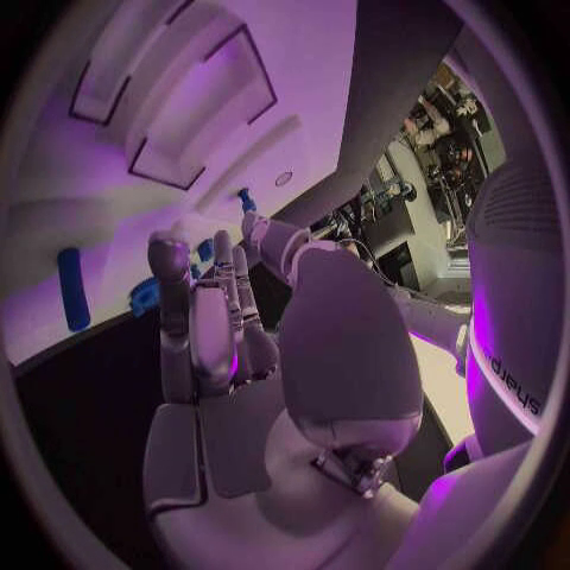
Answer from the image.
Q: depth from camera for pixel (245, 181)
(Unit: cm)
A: 13.1 cm
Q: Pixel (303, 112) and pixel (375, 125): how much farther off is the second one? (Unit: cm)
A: 5.7 cm
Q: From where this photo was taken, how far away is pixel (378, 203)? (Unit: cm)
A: 131.2 cm
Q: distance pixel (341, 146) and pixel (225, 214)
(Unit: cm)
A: 15.8 cm
